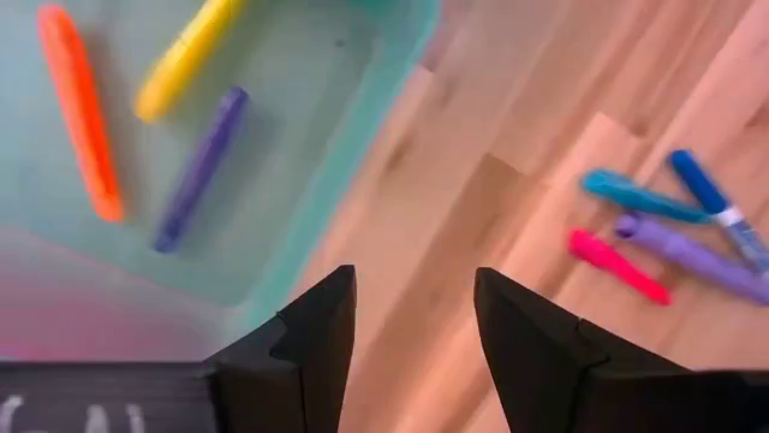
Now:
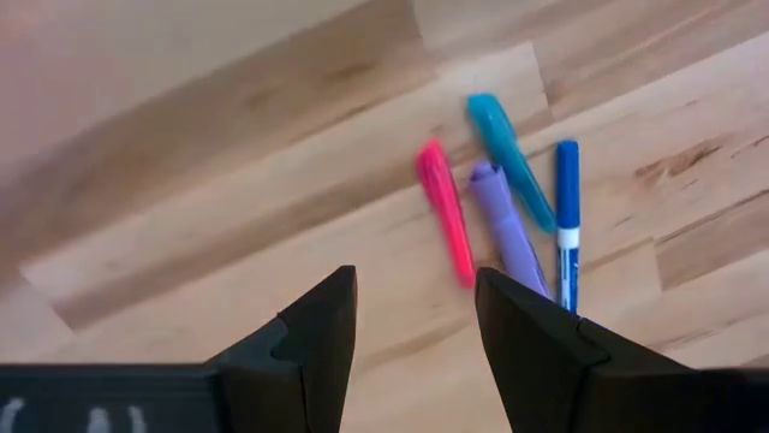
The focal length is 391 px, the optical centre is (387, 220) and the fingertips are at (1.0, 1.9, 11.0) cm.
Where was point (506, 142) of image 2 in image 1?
[627, 191]
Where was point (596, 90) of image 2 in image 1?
[673, 98]
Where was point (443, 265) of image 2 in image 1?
[635, 301]
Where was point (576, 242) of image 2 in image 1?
[736, 217]
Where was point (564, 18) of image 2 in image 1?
[612, 76]
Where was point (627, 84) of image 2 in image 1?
[693, 77]
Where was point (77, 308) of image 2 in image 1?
out of view
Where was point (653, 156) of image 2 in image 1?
[755, 101]
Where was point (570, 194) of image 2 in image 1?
[704, 187]
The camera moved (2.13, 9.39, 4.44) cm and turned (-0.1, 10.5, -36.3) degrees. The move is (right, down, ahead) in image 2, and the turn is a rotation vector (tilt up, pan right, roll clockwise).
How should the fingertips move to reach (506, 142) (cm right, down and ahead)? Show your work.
In image 1: (627, 191)
Lens distortion: small
Corrected for the turn = (627, 191) rotated by (0.1, -10.5, 36.3) degrees = (515, 307)
Shift in y = 307 − 142 = 165 px
Pixels from centre = 307 − 220 = 87 px
Depth = (focal length × move down − pixels from centre × move ahead) ÷ shift = (391 × 9.39 − 87 × 4.44) ÷ 165 = (3671.49 − 386.28) ÷ 165 = 3285.21 ÷ 165 = 19.9 cm
Right of the camera = (x − centre x) × depth ÷ focal length = (506 − 387) × 19.9 ÷ 391 = 6.1 cm
Down from the camera = (y − centre y) × depth ÷ focal length = (142 − 220) × 19.9 ÷ 391 = -4.0 cm
Offset = (right, down, depth) − fingertips = (6.1, -4.0, 19.9) − (1.0, 1.9, 11.0) = (5.1, -5.9, 8.9) cm
Would closing now pinch that exact spot? no
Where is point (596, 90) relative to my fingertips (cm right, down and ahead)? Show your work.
In image 1: (673, 98)
Lens distortion: small
Corrected for the turn = (673, 98) rotated by (0.1, -10.5, 36.3) degrees = (593, 262)
Shift in y = 262 − 90 = 172 px
Pixels from centre = 262 − 220 = 42 px
Depth = (focal length × move down − pixels from centre × move ahead) ÷ shift = (391 × 9.39 − 42 × 4.44) ÷ 172 = (3671.49 − 186.48) ÷ 172 = 3485.01 ÷ 172 = 20.3 cm
Right of the camera = (x − centre x) × depth ÷ focal length = (596 − 387) × 20.3 ÷ 391 = 10.9 cm
Down from the camera = (y − centre y) × depth ÷ focal length = (90 − 220) × 20.3 ÷ 391 = -6.7 cm
Offset = (right, down, depth) − fingertips = (10.9, -6.7, 20.3) − (1.0, 1.9, 11.0) = (9.9, -8.6, 9.3) cm
Would closing now pinch that exact spot? no
